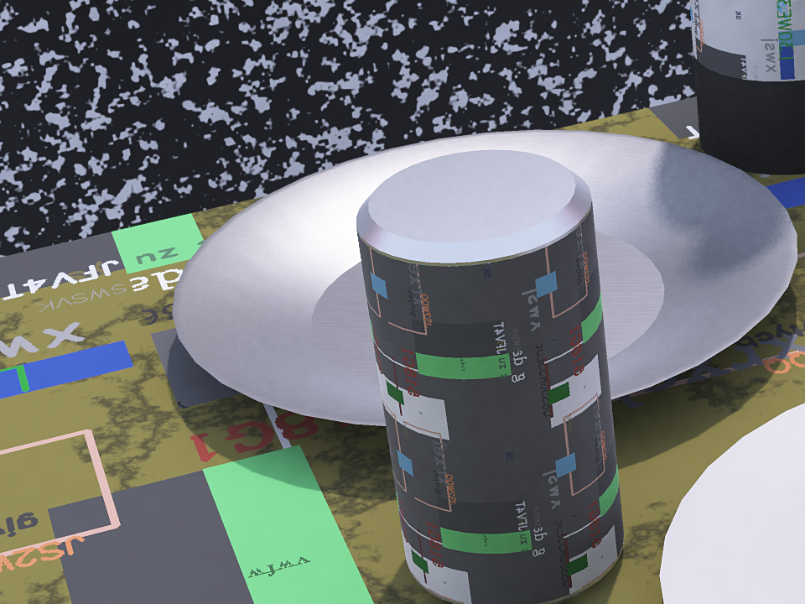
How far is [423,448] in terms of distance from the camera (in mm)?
645

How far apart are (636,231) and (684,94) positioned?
451 millimetres

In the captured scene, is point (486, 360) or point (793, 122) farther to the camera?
point (793, 122)

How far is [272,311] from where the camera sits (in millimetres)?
831

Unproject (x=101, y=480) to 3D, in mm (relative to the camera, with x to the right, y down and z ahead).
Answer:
(-100, 59, 760)

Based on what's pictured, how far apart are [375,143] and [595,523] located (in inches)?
24.31

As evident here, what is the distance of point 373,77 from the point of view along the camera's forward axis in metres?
1.238

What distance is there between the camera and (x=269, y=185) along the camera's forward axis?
124.9 centimetres

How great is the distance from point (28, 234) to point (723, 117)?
1.510ft

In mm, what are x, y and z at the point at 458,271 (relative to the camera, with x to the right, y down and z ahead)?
(15, -8, 609)

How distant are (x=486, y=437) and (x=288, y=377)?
159 millimetres

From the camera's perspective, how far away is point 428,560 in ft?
2.188

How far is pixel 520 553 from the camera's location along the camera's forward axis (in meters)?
0.652

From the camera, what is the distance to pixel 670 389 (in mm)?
766

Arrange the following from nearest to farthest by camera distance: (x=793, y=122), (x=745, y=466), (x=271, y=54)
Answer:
(x=745, y=466)
(x=793, y=122)
(x=271, y=54)

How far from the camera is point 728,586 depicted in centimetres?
64.4

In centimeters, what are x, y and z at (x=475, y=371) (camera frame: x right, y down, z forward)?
(2.0, 1.9, 62.4)

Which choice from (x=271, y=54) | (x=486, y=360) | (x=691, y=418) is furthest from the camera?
(x=271, y=54)

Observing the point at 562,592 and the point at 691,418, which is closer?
the point at 562,592

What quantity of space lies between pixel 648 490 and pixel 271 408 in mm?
144

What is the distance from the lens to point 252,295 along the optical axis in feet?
2.749

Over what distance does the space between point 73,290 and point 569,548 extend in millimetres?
299

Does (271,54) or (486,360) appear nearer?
(486,360)
